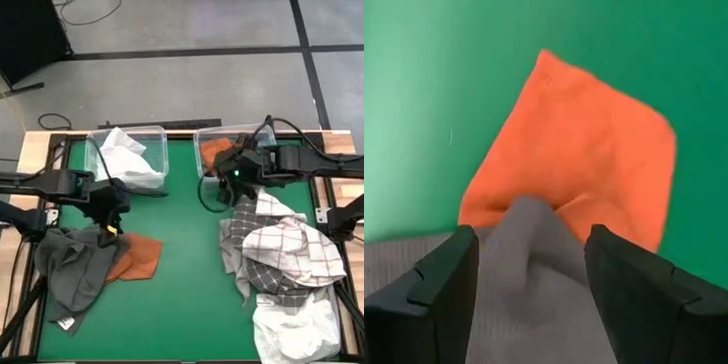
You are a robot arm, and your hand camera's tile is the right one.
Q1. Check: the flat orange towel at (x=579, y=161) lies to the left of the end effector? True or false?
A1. False.

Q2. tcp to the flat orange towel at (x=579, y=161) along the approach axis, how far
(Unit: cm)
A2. Around 12.6 cm.

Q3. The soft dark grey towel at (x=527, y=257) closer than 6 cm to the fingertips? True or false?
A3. False.

